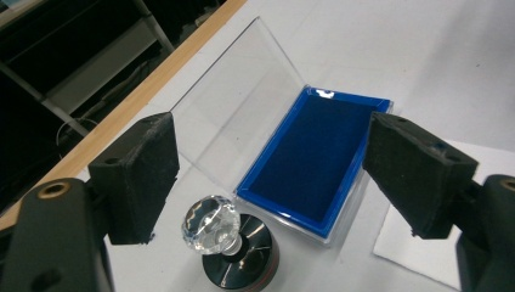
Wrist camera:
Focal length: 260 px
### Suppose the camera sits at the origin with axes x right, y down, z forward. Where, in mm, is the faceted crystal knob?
(-24, 49, 140)

